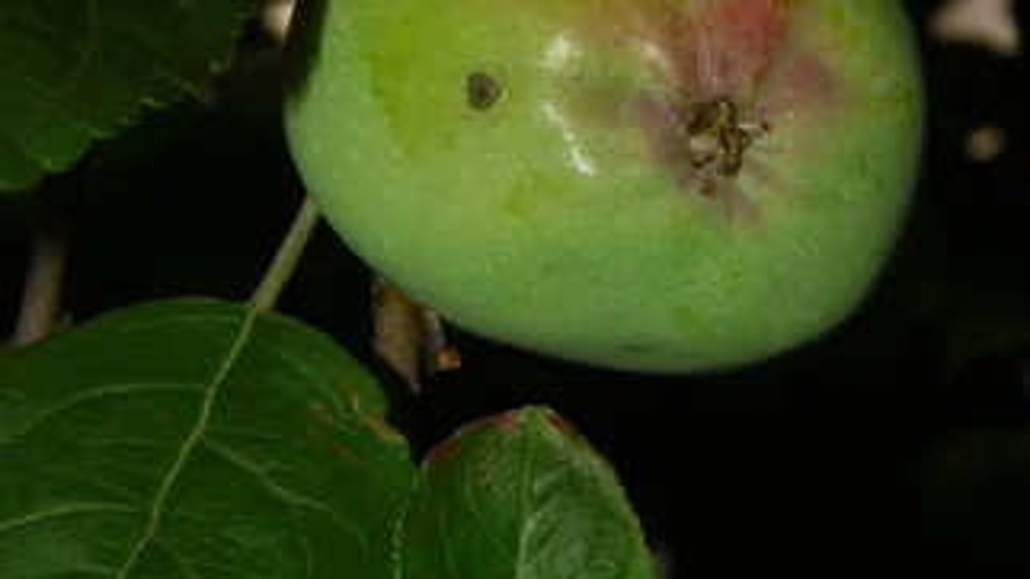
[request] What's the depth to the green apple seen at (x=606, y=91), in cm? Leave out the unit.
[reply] 39.9
